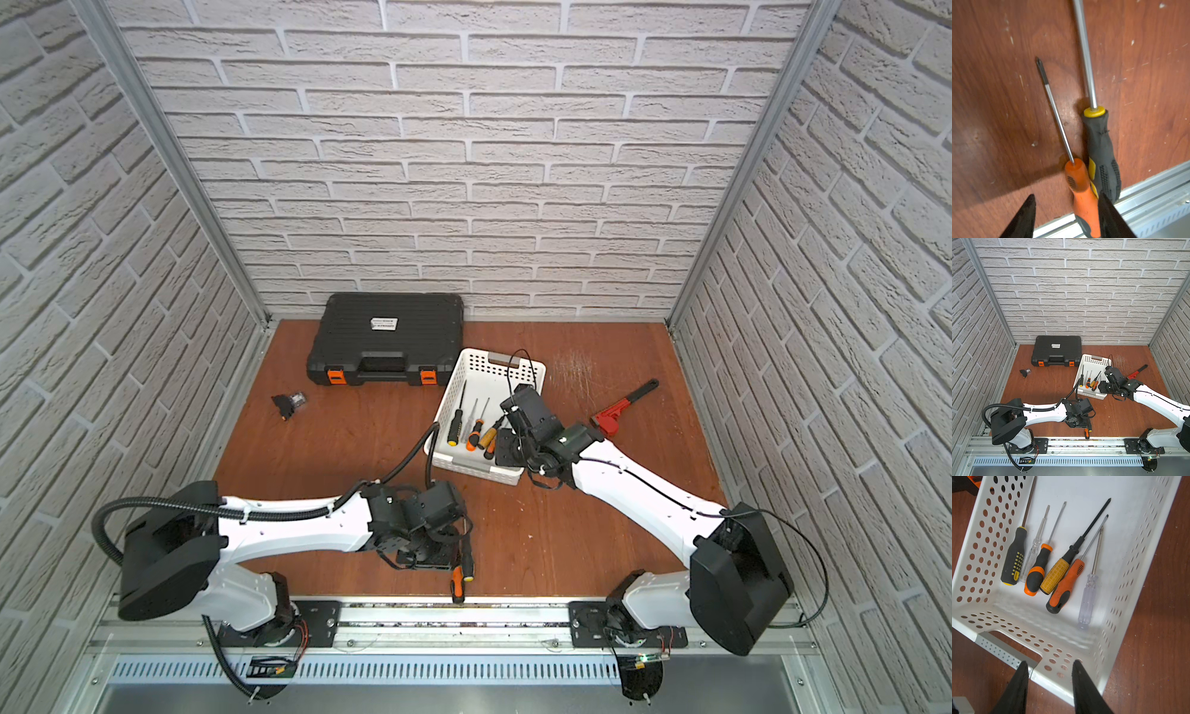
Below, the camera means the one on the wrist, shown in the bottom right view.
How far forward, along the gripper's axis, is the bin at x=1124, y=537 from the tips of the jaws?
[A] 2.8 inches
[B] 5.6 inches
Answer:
[B]
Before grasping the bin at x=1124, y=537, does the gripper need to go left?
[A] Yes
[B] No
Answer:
[B]
